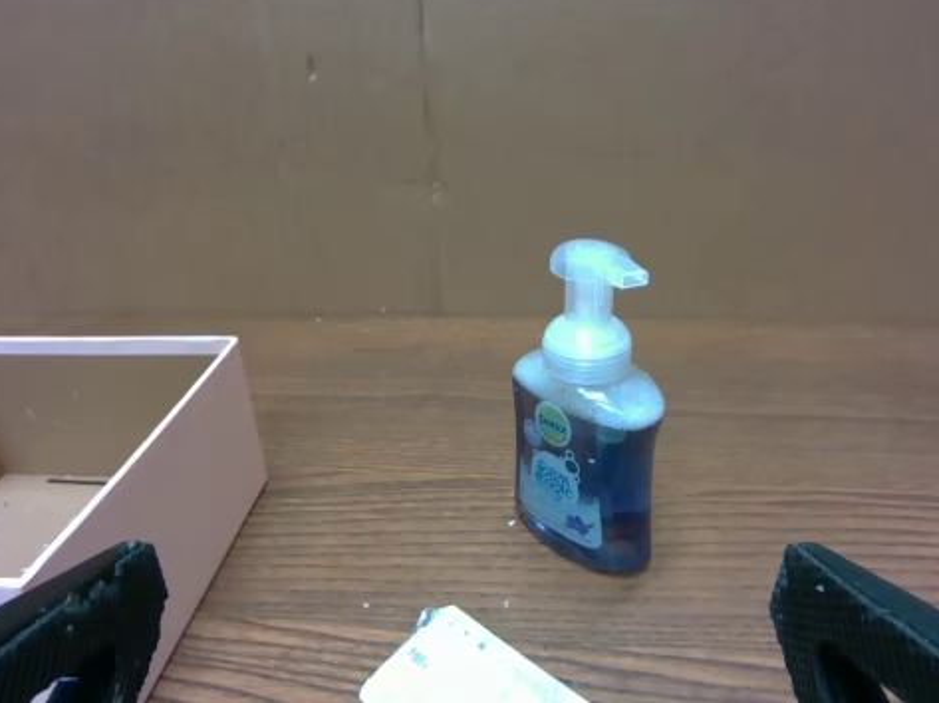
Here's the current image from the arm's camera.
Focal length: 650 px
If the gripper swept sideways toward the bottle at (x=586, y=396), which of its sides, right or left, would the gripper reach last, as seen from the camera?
Right.

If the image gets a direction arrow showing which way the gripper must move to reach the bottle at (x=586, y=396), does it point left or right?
Right.

